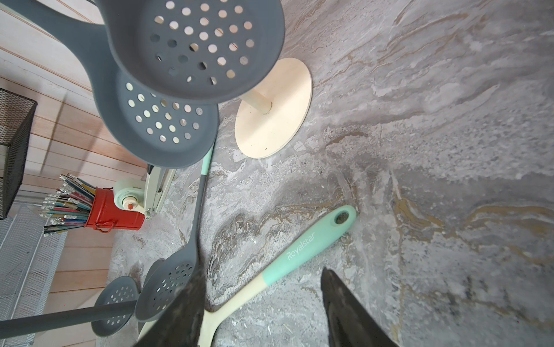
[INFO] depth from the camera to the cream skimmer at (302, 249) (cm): 17.5
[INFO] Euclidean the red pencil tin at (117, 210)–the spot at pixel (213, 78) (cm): 52.0
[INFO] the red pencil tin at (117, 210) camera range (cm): 48.9
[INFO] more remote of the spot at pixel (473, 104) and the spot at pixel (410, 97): spot at pixel (410, 97)
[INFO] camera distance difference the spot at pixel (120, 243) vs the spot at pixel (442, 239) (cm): 51.9
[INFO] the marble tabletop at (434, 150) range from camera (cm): 13.8
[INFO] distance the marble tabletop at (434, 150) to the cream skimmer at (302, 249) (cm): 12.4
